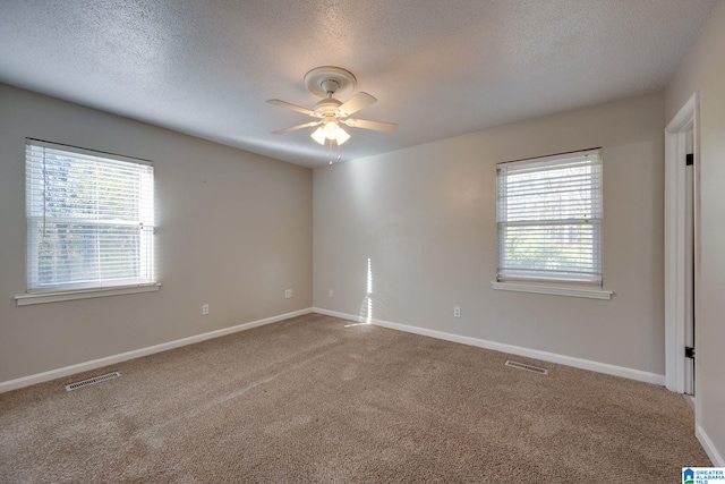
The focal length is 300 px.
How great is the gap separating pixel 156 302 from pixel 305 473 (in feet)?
8.84

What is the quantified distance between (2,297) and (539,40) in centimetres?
442

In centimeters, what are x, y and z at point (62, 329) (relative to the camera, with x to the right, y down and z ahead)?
(-272, 79, 272)

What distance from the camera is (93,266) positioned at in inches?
114

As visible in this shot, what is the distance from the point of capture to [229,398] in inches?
93.4

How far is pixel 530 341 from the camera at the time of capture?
3133 millimetres

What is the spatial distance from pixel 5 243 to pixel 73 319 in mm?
813

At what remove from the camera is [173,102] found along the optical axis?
107 inches

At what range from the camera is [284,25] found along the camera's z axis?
1.74 meters

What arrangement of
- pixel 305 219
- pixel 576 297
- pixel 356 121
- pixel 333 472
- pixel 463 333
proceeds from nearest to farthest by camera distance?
pixel 333 472, pixel 356 121, pixel 576 297, pixel 463 333, pixel 305 219

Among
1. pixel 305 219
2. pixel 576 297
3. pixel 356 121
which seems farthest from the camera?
pixel 305 219

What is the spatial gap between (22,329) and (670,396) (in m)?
5.30

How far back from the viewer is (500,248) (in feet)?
10.9

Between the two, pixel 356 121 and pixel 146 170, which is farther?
pixel 146 170

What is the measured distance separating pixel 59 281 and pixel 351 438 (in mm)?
2922

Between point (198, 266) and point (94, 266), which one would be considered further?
point (198, 266)

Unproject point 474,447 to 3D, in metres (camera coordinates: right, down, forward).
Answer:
(0.67, 1.23, 1.80)

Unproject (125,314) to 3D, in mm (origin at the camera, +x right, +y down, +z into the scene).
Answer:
(-2454, 750, 3094)

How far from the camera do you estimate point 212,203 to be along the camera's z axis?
12.6ft

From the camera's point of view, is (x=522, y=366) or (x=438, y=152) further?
(x=438, y=152)

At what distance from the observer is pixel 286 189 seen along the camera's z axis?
4.75 m

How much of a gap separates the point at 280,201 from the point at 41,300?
111 inches

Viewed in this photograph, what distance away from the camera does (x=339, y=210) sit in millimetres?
4816
